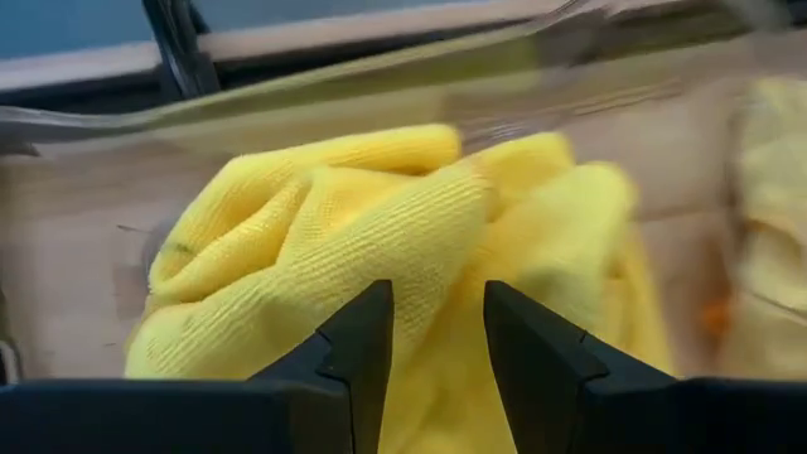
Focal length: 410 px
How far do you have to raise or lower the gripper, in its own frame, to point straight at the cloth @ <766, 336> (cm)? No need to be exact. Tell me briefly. The gripper should go 5 centimetres down.
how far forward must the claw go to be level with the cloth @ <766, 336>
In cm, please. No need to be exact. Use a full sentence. The fingertips would draw even with the cloth @ <766, 336> after a forward move of 6 centimetres.
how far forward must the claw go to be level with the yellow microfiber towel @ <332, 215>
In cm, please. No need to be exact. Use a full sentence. The fingertips would draw even with the yellow microfiber towel @ <332, 215> after a forward move of 3 centimetres.
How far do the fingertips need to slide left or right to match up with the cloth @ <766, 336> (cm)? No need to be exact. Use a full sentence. The side offset from the fingertips to the cloth @ <766, 336> works out to 15 centimetres right.
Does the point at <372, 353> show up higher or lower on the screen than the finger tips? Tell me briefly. In the image, the point at <372, 353> appears lower than the finger tips.
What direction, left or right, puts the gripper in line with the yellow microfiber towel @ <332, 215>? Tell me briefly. The yellow microfiber towel @ <332, 215> lies to the gripper's left.
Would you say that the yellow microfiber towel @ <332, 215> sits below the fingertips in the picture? No.
